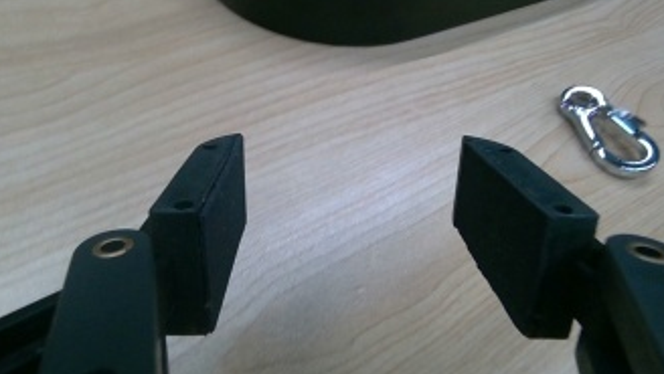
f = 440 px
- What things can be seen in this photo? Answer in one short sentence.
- A shiny silver snap clasp, part of a dark rounded object, and two black gripper fingers are in view.
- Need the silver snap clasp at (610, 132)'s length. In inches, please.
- around 1.8 inches
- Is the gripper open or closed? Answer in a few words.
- It is open.
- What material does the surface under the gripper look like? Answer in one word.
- Wood
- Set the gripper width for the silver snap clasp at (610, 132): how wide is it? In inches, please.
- around 1.0 inches
